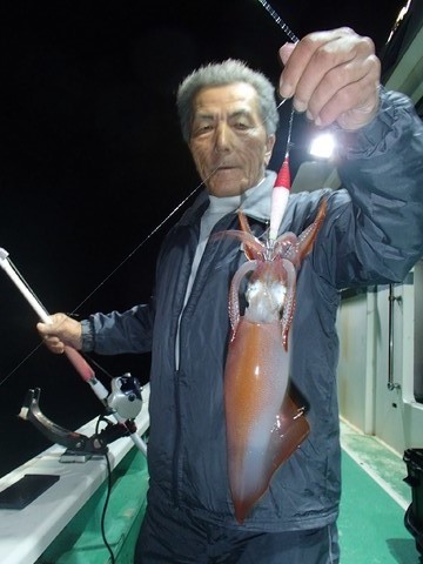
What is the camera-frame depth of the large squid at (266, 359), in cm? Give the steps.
Edge pixels: (260, 240), (240, 520)
Actual size across the line of sight ≈ 29.2 cm
Size in pixels = √((260 − 240)² + (520 − 240)²) = 281 px
Focal length ≈ 460 px
Distance = focal length × actual size ÷ size in pixels = 460 × 29.2 ÷ 281 = 47.8 cm
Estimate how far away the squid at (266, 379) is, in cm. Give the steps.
Edge pixels: (260, 240), (240, 520)
Actual size across the line of sight ≈ 29.2 cm
Size in pixels = √((260 − 240)² + (520 − 240)²) = 281 px
Distance = focal length × actual size ÷ size in pixels = 460 × 29.2 ÷ 281 = 47.8 cm
